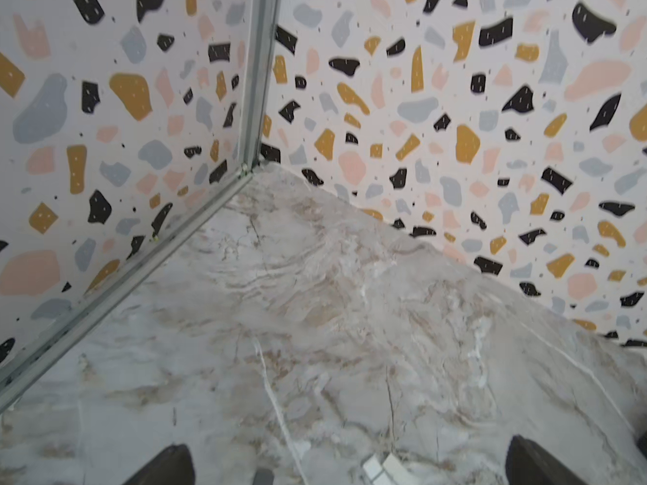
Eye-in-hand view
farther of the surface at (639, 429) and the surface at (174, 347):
The surface at (639, 429)
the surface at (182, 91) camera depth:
46 centimeters
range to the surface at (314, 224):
57 centimeters
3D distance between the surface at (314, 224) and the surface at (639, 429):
61 centimeters
